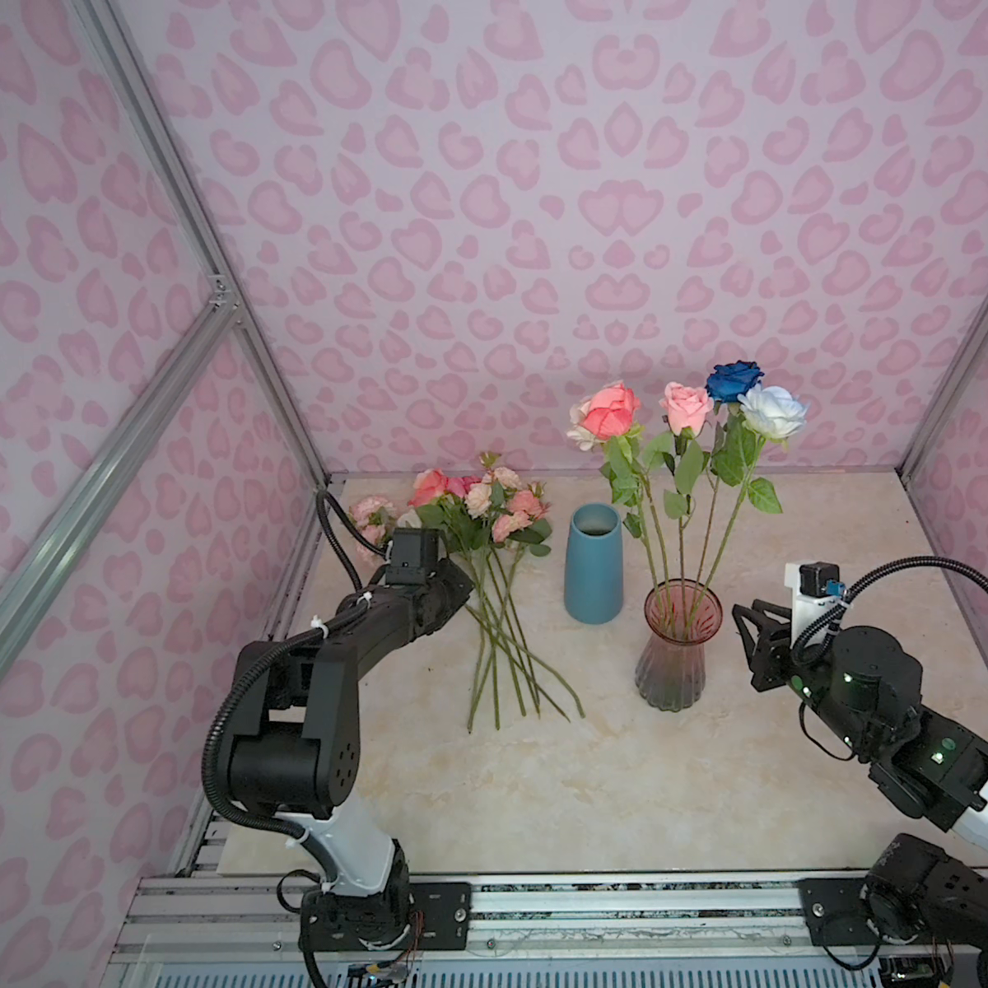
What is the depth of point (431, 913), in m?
0.75
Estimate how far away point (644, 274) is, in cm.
96.4
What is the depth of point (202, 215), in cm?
85.7
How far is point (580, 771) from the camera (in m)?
0.87
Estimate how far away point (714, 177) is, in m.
0.86
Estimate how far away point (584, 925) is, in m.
0.75
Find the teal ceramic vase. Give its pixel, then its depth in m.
(594, 561), 0.912 m
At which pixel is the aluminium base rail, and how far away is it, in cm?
(454, 930), 73.5 cm
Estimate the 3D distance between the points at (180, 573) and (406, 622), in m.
0.42
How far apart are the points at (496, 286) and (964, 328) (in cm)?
77.8
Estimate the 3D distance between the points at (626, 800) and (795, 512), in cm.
62.0
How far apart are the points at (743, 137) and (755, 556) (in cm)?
64.4
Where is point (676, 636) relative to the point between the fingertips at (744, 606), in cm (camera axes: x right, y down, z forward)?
-7.9, 3.9, 1.4
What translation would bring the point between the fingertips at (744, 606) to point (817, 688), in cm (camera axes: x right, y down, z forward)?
4.0, 6.6, -12.4
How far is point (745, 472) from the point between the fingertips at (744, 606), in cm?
16.0
